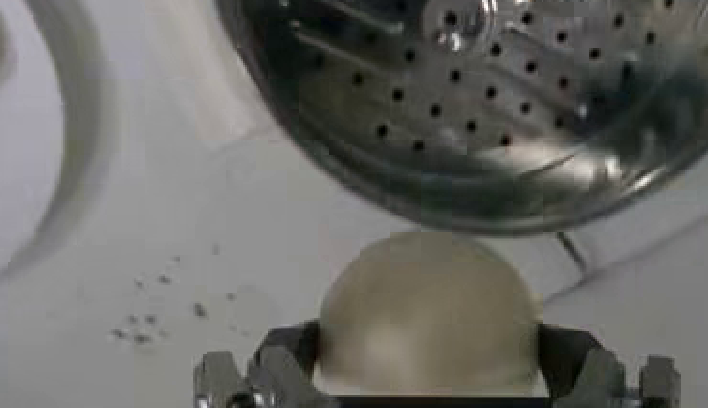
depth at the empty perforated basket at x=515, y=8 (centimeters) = 34.1
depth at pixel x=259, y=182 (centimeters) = 52.0
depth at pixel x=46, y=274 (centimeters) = 53.0
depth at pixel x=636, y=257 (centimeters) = 59.7
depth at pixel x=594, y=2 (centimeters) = 34.3
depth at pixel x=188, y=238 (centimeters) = 53.2
